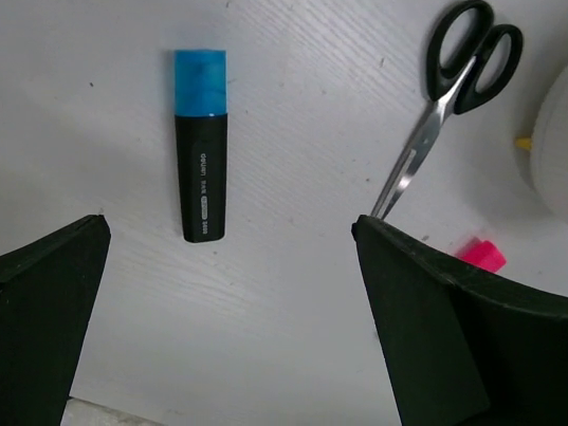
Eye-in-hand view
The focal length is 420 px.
fingertips to the blue-capped highlighter: 7.7 centimeters
the scissor blade at [426, 132] forward offset from fingertips along the gripper's pointing direction: 10.6 centimeters
fingertip plane to the scissors: 12.3 centimeters
the scissor blade at [426, 132] left/right of gripper: right
the scissors left-right relation to gripper: right
